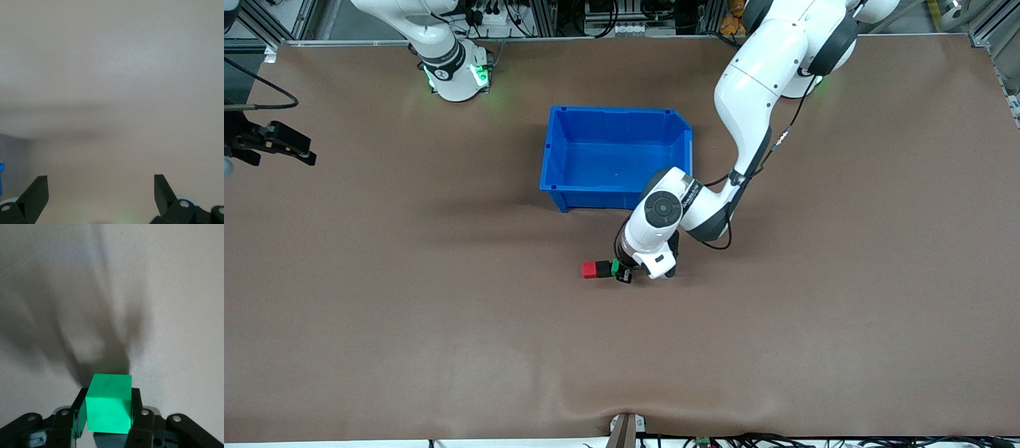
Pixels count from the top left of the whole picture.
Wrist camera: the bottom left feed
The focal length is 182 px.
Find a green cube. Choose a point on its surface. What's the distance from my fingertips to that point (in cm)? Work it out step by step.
Where the fingertips would meet: pixel (109, 406), depth ≈ 16.4 cm
Green cube: pixel (109, 403), depth ≈ 13.0 cm
Ahead = object depth - fingertip depth = 13.0 - 16.4 = -3.4 cm
Right of the fingertips ≈ 0.2 cm
Down from the fingertips ≈ -1.5 cm
Total distance = √(ahead² + right² + down²) = √((-3.4)² + 0.2² + (-1.5)²) = 3.7 cm
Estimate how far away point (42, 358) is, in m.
0.159
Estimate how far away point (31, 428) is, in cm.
10.2
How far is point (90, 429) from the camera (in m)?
0.137
